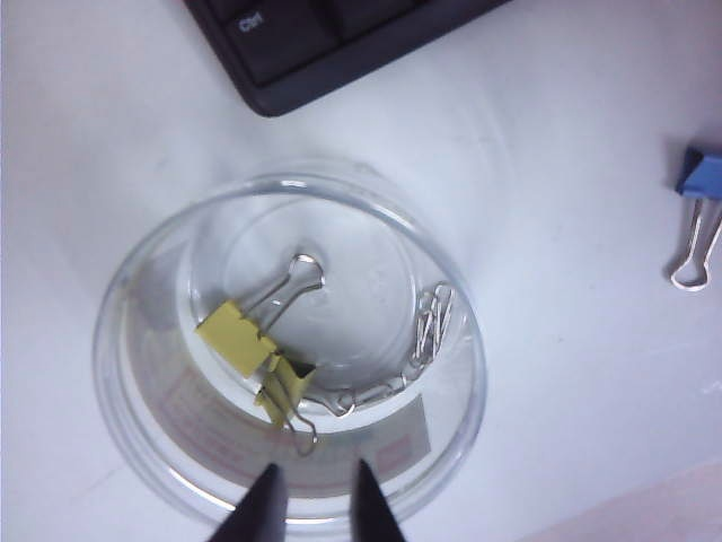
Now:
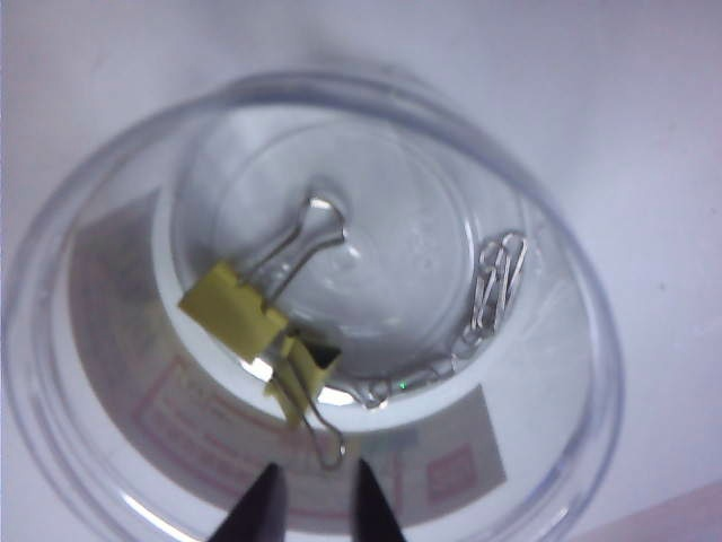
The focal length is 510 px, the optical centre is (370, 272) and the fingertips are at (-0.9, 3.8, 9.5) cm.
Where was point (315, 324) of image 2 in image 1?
[297, 346]
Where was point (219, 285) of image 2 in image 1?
[226, 317]
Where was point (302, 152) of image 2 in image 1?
[293, 218]
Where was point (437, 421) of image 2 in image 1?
[387, 422]
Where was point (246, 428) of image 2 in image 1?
[239, 425]
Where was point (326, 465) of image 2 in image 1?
[301, 453]
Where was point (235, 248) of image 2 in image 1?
[240, 289]
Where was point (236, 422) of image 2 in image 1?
[231, 420]
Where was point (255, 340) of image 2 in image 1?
[251, 360]
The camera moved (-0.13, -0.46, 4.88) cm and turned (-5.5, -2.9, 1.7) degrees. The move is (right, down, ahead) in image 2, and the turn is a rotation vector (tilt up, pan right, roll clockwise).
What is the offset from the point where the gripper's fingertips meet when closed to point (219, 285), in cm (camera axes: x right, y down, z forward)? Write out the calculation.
In image 1: (226, 317)
Lens distortion: small
Corrected for the turn = (226, 317) rotated by (5.5, 2.9, -1.7) degrees = (255, 271)
Parallax in x = 255 - 219 = 36 px
Pixels from centre = 255 - 370 = -115 px
Depth = (focal length * move right - pixels from centre * move ahead) / parallax = (510 * (-0.13) - (-115) * 4.88) / 36 = (-66.3 - (-561.2)) / 36 = 494.9 / 36 = 13.7 cm
Right of the camera = (x - centre x) * depth / focal length = (219 - 370) * 13.7 / 510 = -4.1 cm
Down from the camera = (y - centre y) * depth / focal length = (285 - 272) * 13.7 / 510 = 0.3 cm
Offset = (right, down, depth) - fingertips = (-4.1, 0.3, 13.7) - (-0.9, 3.8, 9.5) = (-3.2, -3.5, 4.2) cm
If I closed now, would that point be between the fingertips? no
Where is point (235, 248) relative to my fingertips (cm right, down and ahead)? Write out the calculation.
In image 1: (240, 289)
Lens distortion: small
Corrected for the turn = (240, 289) rotated by (5.5, 2.9, -1.7) degrees = (267, 244)
Parallax in x = 267 - 235 = 32 px
Pixels from centre = 267 - 370 = -103 px
Depth = (focal length * move right - pixels from centre * move ahead) / parallax = (510 * (-0.13) - (-103) * 4.88) / 32 = (-66.3 - (-502.64)) / 32 = 436.34 / 32 = 13.6 cm
Right of the camera = (x - centre x) * depth / focal length = (235 - 370) * 13.6 / 510 = -3.6 cm
Down from the camera = (y - centre y) * depth / focal length = (248 - 272) * 13.6 / 510 = -0.6 cm
Offset = (right, down, depth) - fingertips = (-3.6, -0.6, 13.6) - (-0.9, 3.8, 9.5) = (-2.7, -4.4, 4.1) cm
If I closed now, would that point be between the fingertips? no
